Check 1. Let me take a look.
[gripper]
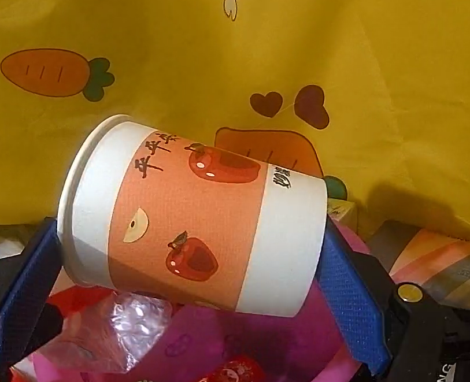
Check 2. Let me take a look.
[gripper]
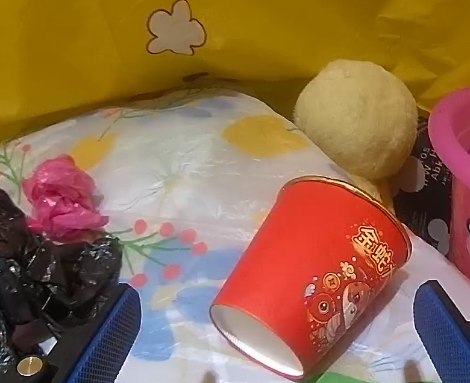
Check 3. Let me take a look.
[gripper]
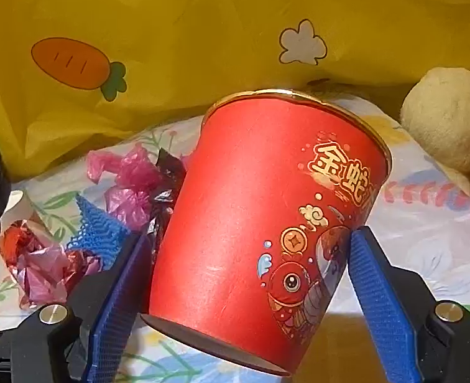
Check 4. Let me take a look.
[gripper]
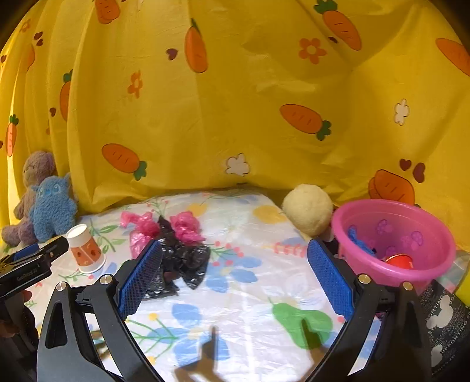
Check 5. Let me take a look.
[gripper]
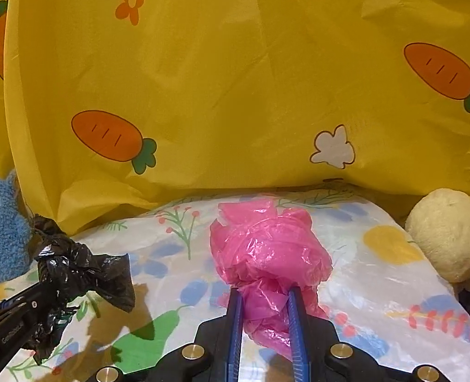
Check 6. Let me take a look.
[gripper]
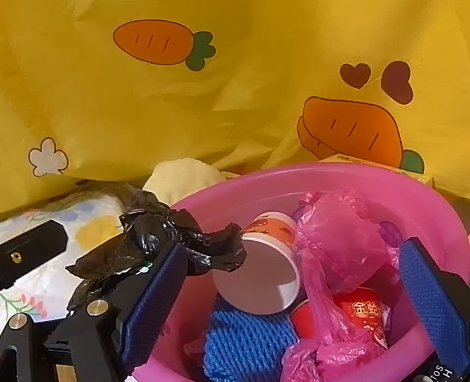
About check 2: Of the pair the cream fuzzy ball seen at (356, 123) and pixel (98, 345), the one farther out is the cream fuzzy ball seen at (356, 123).
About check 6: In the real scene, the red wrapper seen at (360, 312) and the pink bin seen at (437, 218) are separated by 92 mm, point to point.
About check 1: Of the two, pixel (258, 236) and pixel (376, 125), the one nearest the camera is pixel (258, 236).
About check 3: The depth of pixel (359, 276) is 107 mm.
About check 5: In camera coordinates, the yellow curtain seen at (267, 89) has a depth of 320 mm.
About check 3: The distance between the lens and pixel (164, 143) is 536 mm.
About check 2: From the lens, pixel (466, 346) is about 72 mm away.
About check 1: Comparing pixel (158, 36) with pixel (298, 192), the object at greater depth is pixel (158, 36).
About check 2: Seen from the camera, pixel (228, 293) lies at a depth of 152 mm.
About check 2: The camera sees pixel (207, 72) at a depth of 417 mm.
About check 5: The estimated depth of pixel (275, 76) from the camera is 308 mm.
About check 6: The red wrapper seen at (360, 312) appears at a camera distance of 205 mm.
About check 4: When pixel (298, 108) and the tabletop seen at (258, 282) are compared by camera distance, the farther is pixel (298, 108).
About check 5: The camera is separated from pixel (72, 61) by 387 mm.
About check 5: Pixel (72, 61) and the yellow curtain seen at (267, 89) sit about 335 mm from each other.
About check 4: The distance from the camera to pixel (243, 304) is 208 mm.
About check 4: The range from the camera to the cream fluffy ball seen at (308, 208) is 415 mm.
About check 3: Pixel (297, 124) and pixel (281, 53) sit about 367 mm from each other.
